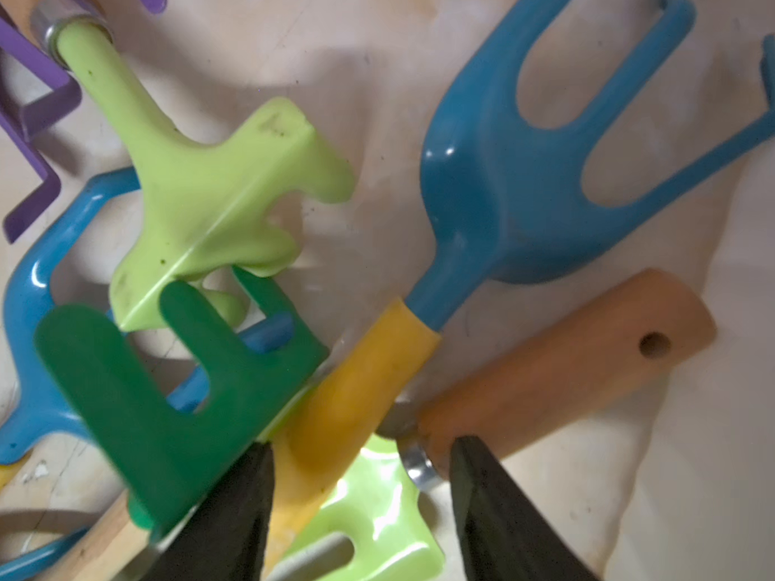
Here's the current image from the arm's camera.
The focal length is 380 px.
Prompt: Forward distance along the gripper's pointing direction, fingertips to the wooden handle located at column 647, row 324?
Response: 0.017 m

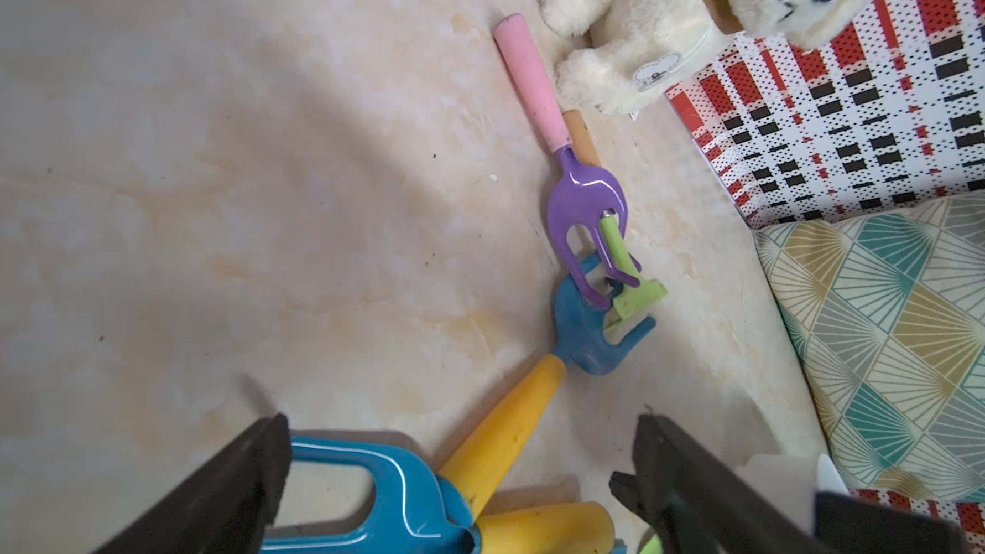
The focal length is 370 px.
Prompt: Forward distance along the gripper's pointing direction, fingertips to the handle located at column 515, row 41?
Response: 0.249 m

